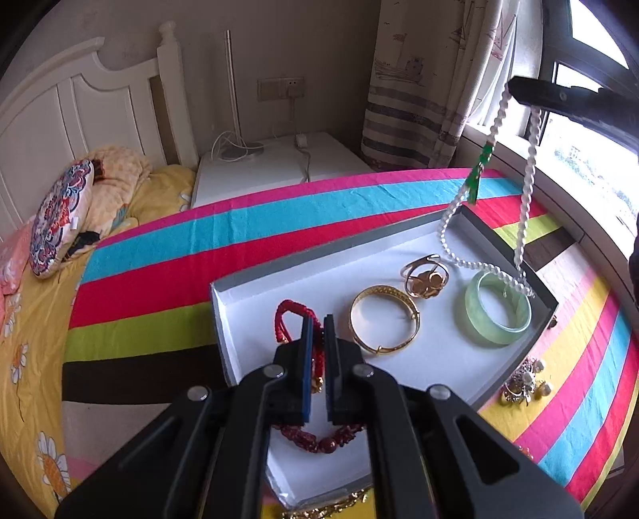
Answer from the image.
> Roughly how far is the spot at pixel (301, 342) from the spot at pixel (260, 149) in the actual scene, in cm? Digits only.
80.3
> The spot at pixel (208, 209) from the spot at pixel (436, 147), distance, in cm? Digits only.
56.6
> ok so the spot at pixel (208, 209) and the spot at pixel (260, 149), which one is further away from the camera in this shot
spot at pixel (260, 149)
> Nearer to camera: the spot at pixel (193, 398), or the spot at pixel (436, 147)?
spot at pixel (193, 398)
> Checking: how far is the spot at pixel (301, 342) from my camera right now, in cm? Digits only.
10.1
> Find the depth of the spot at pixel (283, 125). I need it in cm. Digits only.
84.6
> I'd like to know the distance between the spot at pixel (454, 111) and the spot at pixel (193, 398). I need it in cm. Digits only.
66.5
